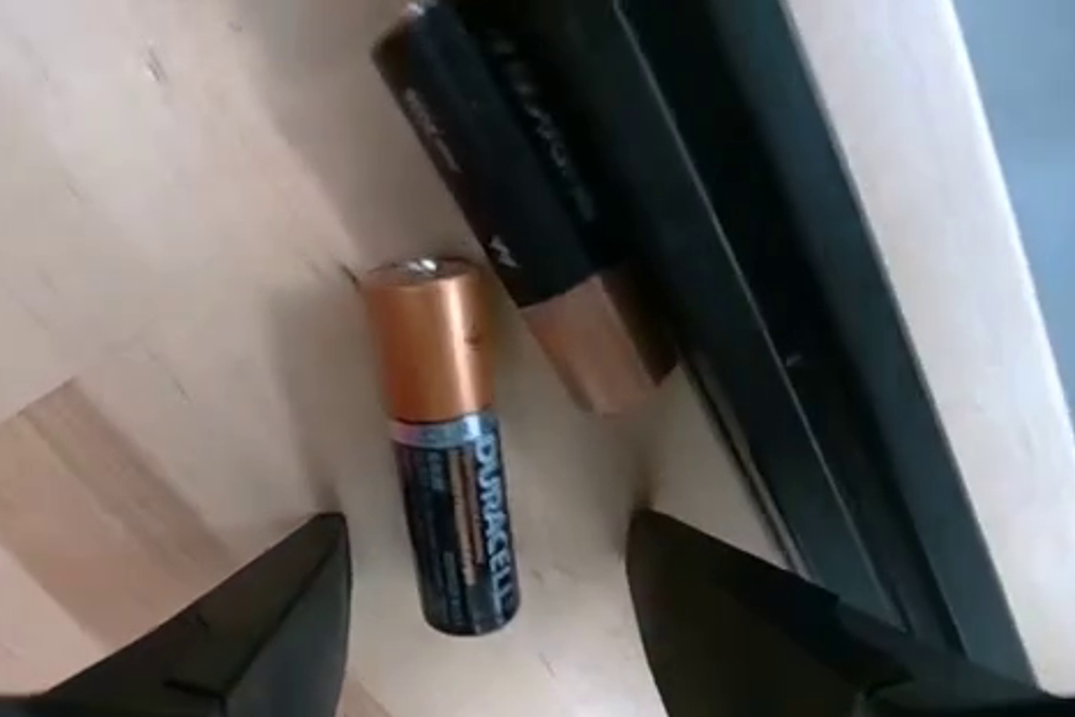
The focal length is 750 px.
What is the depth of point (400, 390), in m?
0.087
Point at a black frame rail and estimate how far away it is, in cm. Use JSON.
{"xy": [764, 300], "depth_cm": 7.8}
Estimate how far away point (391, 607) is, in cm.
11.0
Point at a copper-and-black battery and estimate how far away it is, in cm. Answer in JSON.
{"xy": [446, 436], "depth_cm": 8.8}
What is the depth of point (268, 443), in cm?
9.9
